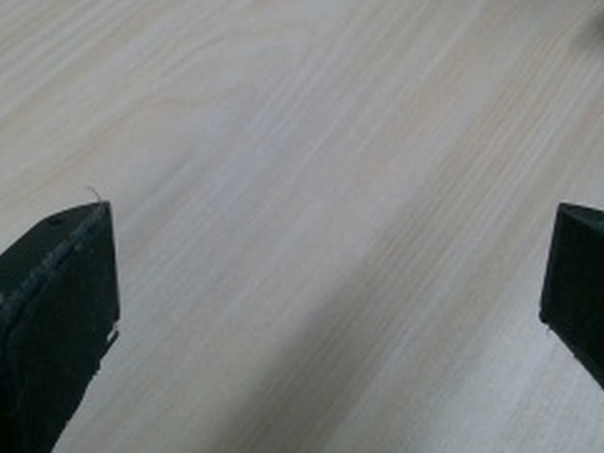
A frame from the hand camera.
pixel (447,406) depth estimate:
15.5 cm
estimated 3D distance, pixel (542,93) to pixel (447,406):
11.8 cm
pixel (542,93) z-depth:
19.9 cm
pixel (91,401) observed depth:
15.0 cm
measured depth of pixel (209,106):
18.9 cm
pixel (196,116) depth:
18.7 cm
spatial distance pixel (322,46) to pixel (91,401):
14.3 cm
